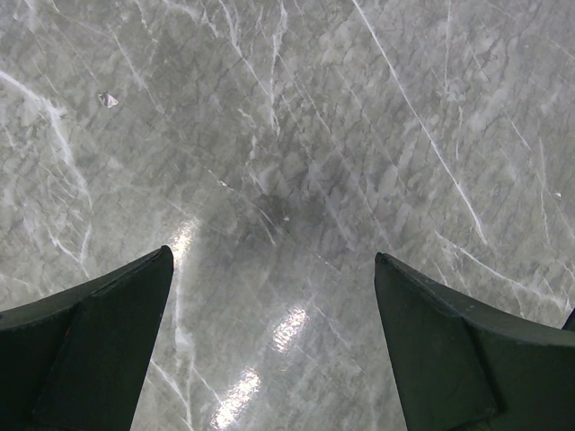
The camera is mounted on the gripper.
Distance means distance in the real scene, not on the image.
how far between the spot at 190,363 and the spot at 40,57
About 25.3 centimeters.
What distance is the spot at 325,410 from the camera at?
About 27.9 centimeters.
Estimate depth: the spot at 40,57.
About 25.6 centimeters.
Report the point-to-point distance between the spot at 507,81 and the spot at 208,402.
About 36.7 centimeters.
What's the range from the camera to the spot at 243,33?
About 27.6 centimeters.
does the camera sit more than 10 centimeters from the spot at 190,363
Yes.
